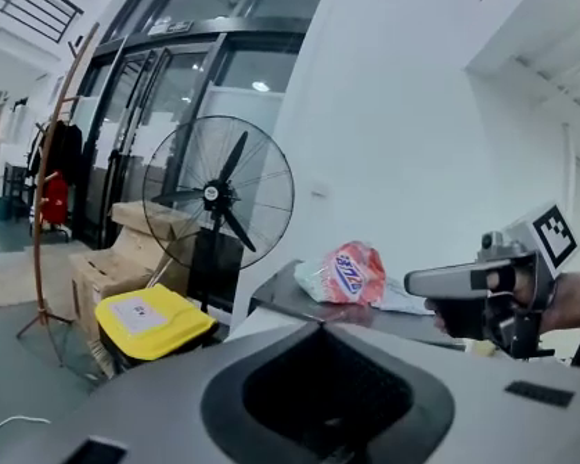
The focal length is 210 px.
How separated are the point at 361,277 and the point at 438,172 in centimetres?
95.4

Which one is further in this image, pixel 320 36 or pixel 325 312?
pixel 320 36

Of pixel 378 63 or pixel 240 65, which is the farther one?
pixel 240 65

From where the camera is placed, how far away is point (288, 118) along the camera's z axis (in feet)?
3.994

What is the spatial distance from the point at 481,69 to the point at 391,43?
0.685m

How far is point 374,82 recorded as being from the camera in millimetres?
1082

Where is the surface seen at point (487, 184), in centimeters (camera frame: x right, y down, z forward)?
(126.4, -29.6, 97.8)

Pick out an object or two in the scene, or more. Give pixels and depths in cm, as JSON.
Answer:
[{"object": "standing fan", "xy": [223, 195], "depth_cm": 101.9}]

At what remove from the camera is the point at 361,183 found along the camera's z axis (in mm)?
1159

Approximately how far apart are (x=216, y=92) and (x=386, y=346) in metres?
2.246

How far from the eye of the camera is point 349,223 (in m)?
1.192

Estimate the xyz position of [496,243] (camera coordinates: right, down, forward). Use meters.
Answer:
(0.233, 0.016, 0.172)

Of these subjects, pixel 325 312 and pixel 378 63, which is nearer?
pixel 325 312

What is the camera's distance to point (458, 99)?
964mm

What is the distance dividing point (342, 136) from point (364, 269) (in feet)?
2.901

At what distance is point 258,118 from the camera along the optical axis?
162.9 centimetres

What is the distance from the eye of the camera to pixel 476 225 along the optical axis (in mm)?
1011

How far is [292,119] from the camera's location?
1.213 metres
